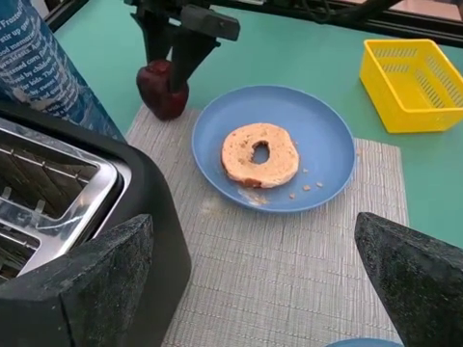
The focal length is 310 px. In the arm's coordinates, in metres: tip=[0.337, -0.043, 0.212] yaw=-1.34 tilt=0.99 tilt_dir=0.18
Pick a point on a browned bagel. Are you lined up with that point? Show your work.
Browned bagel: at (267, 174)
Going straight down, the gripper lands at: (223, 340)
Offset right in the image ≈ 0.045 m
Offset up in the image ≈ 0.163 m
Image right, in the arm's axes = (cos(yaw), sin(yaw)) = (cos(-1.34), sin(-1.34)) = (0.229, -0.973)
Image up, in the arm's axes = (-sin(yaw), cos(yaw)) = (0.973, 0.229)
Move = offset right * image right + offset up * image up = 0.045 * (0.229, -0.973) + 0.163 * (0.973, 0.229) = (0.169, -0.006) m
New position = tip + move = (0.337, -0.043) + (0.169, -0.006) = (0.506, -0.049) m
Distance to move = sqrt(0.169^2 + (-0.006)^2) = 0.169 m
Lined up (within 0.02 m)? 0.169 >= 0.02, so no
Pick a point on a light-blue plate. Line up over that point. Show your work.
Light-blue plate: at (278, 105)
Going straight down, the gripper lands at: (223, 340)
Offset right in the image ≈ 0.069 m
Offset up in the image ≈ 0.287 m
Image right, in the arm's axes = (cos(yaw), sin(yaw)) = (cos(-1.34), sin(-1.34)) = (0.229, -0.973)
Image up, in the arm's axes = (-sin(yaw), cos(yaw)) = (0.973, 0.229)
Move = offset right * image right + offset up * image up = 0.069 * (0.229, -0.973) + 0.287 * (0.973, 0.229) = (0.295, -0.001) m
New position = tip + move = (0.337, -0.043) + (0.295, -0.001) = (0.632, -0.044) m
Distance to move = sqrt(0.295^2 + (-0.001)^2) = 0.295 m
Lined up already (within 0.02 m)? 0.295 >= 0.02, so no
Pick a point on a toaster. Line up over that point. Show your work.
Toaster: at (31, 183)
Going straight down, the gripper lands at: (223, 340)
Offset right in the image ≈ -0.142 m
Offset up in the image ≈ 0.076 m
Image right, in the arm's axes = (cos(yaw), sin(yaw)) = (cos(-1.34), sin(-1.34)) = (0.229, -0.973)
Image up, in the arm's axes = (-sin(yaw), cos(yaw)) = (0.973, 0.229)
Move = offset right * image right + offset up * image up = -0.142 * (0.229, -0.973) + 0.076 * (0.973, 0.229) = (0.041, 0.156) m
New position = tip + move = (0.337, -0.043) + (0.041, 0.156) = (0.378, 0.113) m
Distance to move = sqrt(0.041^2 + 0.156^2) = 0.161 m
Lined up already (within 0.02 m)? 0.161 >= 0.02, so no
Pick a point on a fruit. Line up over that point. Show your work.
Fruit: at (164, 101)
Going straight down, the gripper lands at: (223, 340)
Offset right in the image ≈ -0.080 m
Offset up in the image ≈ 0.255 m
Image right, in the arm's axes = (cos(yaw), sin(yaw)) = (cos(-1.34), sin(-1.34)) = (0.229, -0.973)
Image up, in the arm's axes = (-sin(yaw), cos(yaw)) = (0.973, 0.229)
Move = offset right * image right + offset up * image up = -0.080 * (0.229, -0.973) + 0.255 * (0.973, 0.229) = (0.230, 0.136) m
New position = tip + move = (0.337, -0.043) + (0.230, 0.136) = (0.567, 0.093) m
Distance to move = sqrt(0.230^2 + 0.136^2) = 0.267 m
Lined up already (within 0.02 m)? 0.267 >= 0.02, so no
